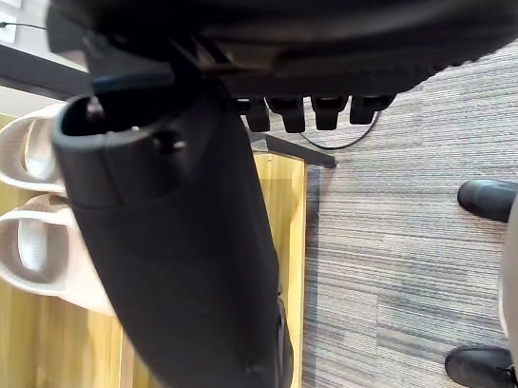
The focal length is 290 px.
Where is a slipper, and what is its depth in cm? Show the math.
Position in the image: (22, 161)
Edges: (26, 189), (27, 114)
Span in pixels = √((27 - 26)² + (189 - 114)²) = 75 px
Actual span ≈ 7.3 cm
Depth = focal length × actual span / span in pixels = 290 × 7.3 / 75 = 28.2 cm
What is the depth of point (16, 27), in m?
0.83
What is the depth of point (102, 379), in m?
0.29
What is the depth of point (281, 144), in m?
0.48
